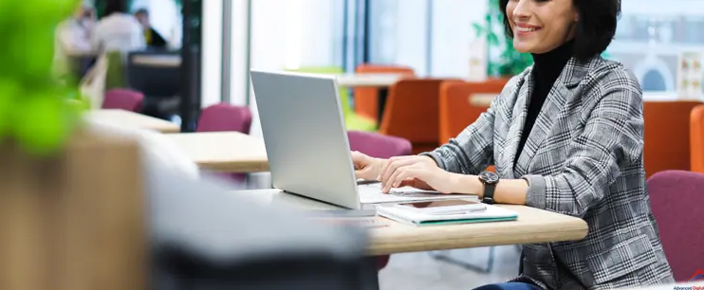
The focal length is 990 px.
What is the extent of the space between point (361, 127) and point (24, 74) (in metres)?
5.62

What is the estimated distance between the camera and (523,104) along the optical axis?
2.16 metres

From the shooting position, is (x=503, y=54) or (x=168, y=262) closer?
(x=168, y=262)

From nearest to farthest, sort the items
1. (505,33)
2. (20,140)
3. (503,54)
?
(20,140) → (505,33) → (503,54)

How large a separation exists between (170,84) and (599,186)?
7115 millimetres

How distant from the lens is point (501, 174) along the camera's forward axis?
2.18m

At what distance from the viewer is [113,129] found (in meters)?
0.47

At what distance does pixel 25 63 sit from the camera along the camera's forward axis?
0.42m

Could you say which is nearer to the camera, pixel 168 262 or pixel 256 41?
pixel 168 262

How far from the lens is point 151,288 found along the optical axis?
0.45 metres

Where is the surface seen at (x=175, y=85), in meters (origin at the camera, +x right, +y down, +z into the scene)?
(-1.56, -0.52, 8.69)

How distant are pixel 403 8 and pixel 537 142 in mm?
8357

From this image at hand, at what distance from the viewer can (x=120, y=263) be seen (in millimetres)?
450

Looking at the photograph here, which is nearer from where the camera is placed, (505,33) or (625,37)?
(505,33)

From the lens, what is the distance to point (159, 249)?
17.5 inches

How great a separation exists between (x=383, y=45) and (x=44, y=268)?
1029cm

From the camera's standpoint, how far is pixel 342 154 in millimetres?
1704

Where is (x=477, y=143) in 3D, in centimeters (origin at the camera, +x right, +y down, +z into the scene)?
(29, 0, 232)

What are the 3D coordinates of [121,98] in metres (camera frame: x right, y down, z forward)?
(-1.18, -0.24, 5.03)

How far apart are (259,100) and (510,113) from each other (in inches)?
24.7

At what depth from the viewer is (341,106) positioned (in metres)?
1.64

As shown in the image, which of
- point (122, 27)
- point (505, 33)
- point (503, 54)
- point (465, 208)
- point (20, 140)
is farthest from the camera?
point (122, 27)

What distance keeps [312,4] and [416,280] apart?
6.58 metres
